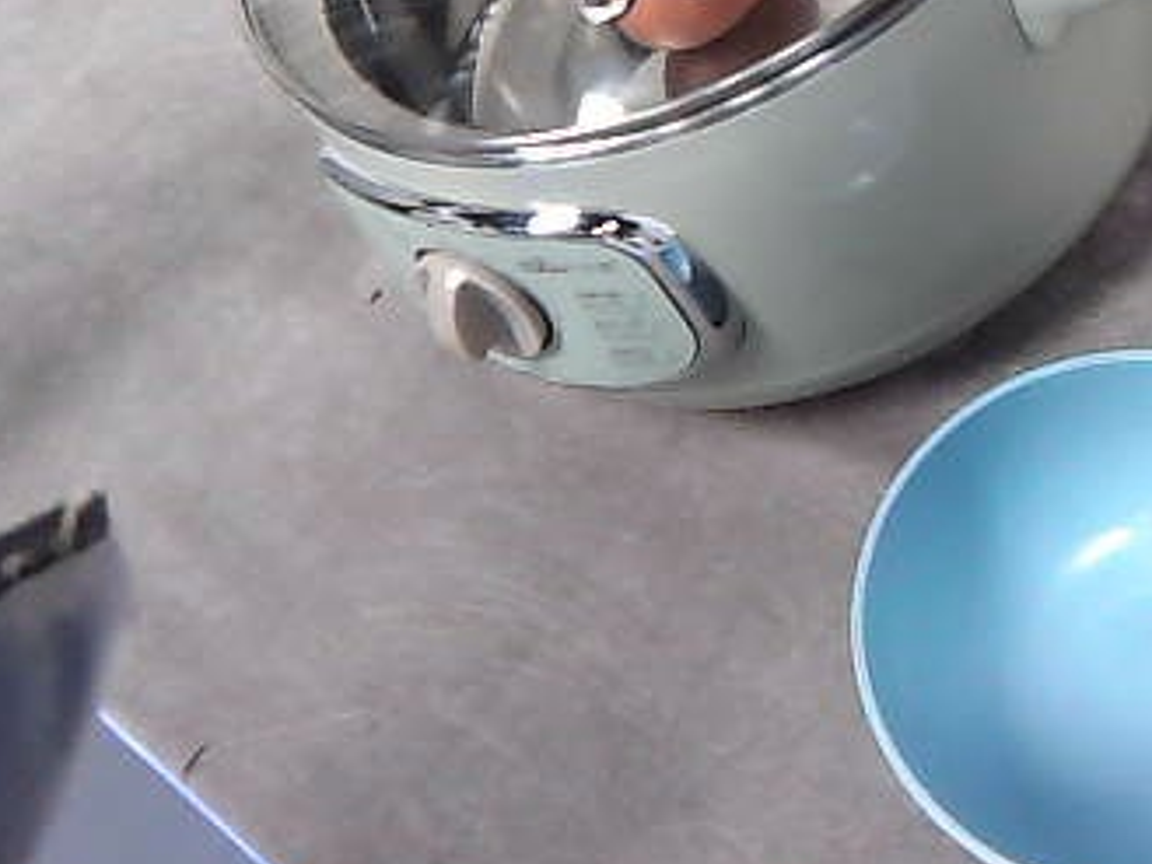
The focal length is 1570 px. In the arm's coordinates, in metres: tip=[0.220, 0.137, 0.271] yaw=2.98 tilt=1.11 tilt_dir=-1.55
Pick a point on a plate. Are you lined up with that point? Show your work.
Plate: pixel (1150, 620)
Where the gripper would land if it went straight down: below the picture
Offset right in the picture ≈ 0.034 m
Offset up in the picture ≈ 0.104 m
Picture right, in the arm's axes = (cos(yaw), sin(yaw)) = (cos(2.98), sin(2.98)) = (-0.987, 0.161)
Picture up, in the arm's axes = (-sin(yaw), cos(yaw)) = (-0.161, -0.987)
Move = offset right × picture right + offset up × picture up = 0.034 × (-0.987, 0.161) + 0.104 × (-0.161, -0.987) = (-0.050, -0.097) m
Goal = tip + move = (0.220, 0.137) + (-0.050, -0.097) = (0.170, 0.040) m
Distance to move = √((-0.050)² + (-0.097)²) = 0.109 m
Lined up (within 0.02 m)? 0.109 ≥ 0.02, so no
